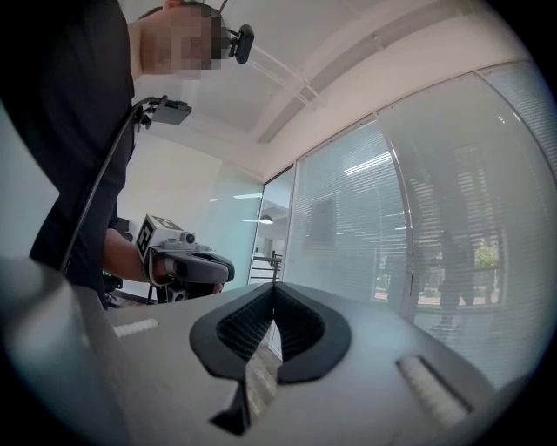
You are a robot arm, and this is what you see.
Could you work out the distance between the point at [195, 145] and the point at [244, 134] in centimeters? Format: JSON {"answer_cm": 91}
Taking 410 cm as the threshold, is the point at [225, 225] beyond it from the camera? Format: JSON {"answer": false}
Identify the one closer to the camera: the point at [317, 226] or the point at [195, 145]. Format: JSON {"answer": "point at [317, 226]"}
